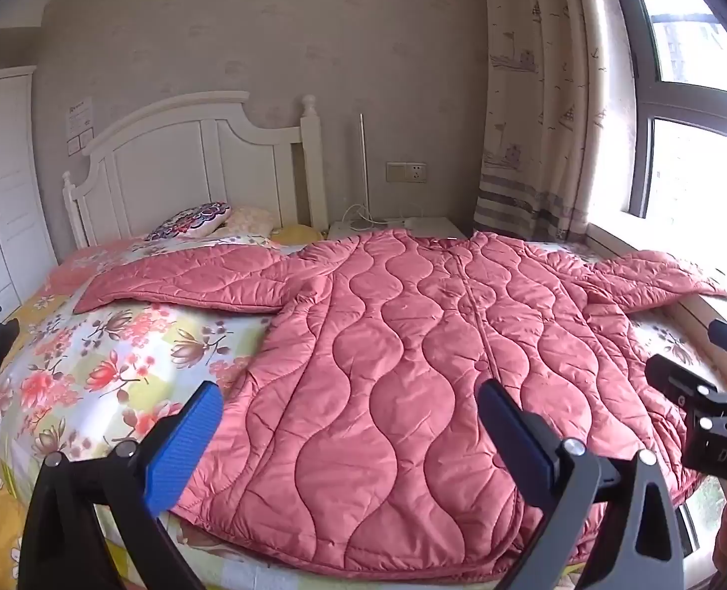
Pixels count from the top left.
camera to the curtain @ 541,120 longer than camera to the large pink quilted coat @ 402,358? yes
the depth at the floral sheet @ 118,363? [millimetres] 284 millimetres
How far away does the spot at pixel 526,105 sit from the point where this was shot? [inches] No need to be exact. 30 inches
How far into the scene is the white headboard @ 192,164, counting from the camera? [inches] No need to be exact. 44 inches
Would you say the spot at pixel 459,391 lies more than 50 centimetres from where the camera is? no
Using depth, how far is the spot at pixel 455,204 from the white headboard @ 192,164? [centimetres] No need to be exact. 119 centimetres
